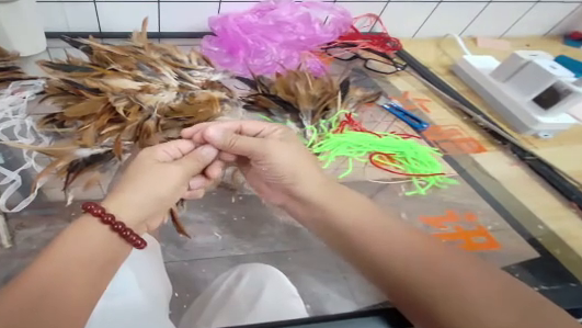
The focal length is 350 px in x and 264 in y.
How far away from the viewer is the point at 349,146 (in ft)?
1.44

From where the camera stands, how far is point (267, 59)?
0.48 metres

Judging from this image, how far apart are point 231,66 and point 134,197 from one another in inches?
14.38

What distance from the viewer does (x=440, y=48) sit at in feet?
2.51

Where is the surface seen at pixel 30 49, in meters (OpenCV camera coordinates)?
(-0.373, -0.224, 0.415)

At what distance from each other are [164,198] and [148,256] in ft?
0.96

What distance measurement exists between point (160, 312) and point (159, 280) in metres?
0.05

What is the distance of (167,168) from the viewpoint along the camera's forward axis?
0.25 m

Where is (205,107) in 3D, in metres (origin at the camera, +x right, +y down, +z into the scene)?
(-0.101, -0.089, 0.392)

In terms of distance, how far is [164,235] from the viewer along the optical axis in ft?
3.21

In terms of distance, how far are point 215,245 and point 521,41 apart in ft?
3.10

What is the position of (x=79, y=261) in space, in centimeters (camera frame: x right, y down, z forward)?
(-13.5, 8.4, 19.6)

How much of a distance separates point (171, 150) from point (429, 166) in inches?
11.89

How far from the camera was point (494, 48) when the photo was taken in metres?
0.80

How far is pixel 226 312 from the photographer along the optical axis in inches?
19.49

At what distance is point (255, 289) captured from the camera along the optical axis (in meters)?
0.56

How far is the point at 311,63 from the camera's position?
49.7 cm
